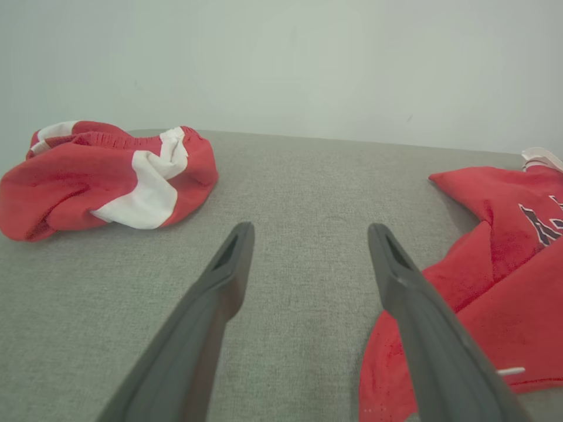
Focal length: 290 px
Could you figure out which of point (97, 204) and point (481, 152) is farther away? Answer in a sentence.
Point (481, 152) is the farther one.
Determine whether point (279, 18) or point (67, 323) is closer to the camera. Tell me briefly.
Looks like point (67, 323).
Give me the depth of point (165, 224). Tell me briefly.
24.4 centimeters or so.
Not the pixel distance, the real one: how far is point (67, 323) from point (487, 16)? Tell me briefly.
About 76.6 centimeters apart.
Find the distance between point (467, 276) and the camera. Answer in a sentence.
Point (467, 276) sits about 18.7 centimeters away.
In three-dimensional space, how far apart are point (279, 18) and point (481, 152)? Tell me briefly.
43.6 centimeters or so.
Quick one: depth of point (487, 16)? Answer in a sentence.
Point (487, 16) sits about 50.5 centimeters away.
